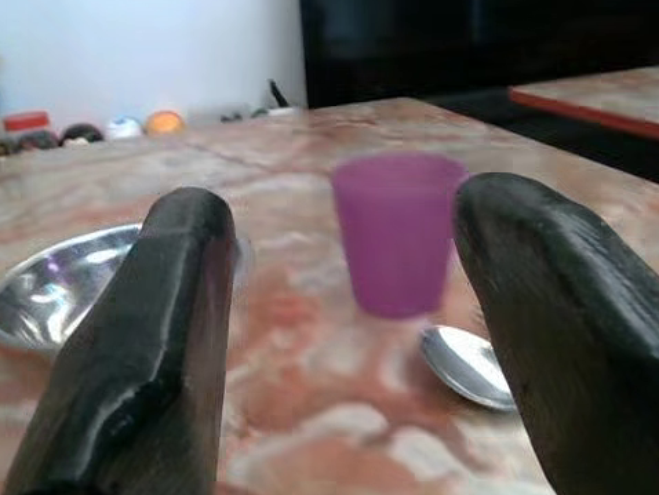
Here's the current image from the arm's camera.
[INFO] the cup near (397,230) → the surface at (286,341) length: 8.9 cm
